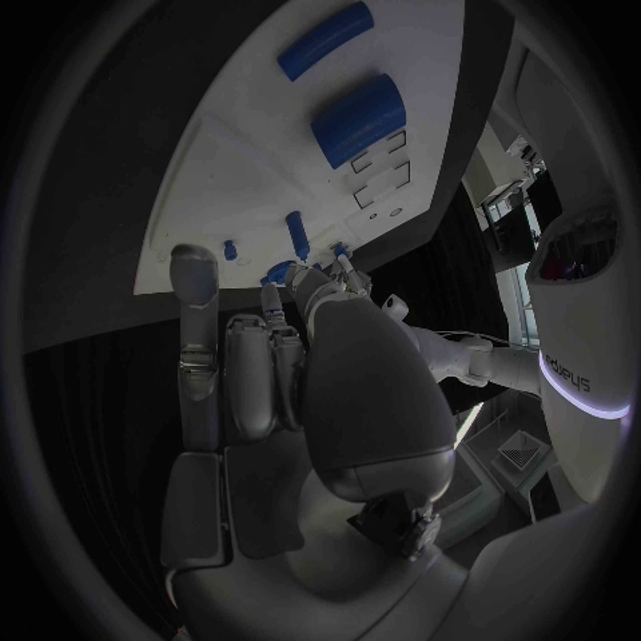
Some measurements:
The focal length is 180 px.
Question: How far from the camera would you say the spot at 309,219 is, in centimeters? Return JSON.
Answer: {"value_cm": 19.8}

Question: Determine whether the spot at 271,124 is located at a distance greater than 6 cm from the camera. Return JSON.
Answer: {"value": true}

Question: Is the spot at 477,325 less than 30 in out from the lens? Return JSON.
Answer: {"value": false}

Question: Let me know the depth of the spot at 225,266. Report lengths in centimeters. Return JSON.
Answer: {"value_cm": 23.9}

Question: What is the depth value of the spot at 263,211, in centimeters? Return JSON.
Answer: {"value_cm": 15.4}

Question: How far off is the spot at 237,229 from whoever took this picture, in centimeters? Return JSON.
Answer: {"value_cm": 15.8}

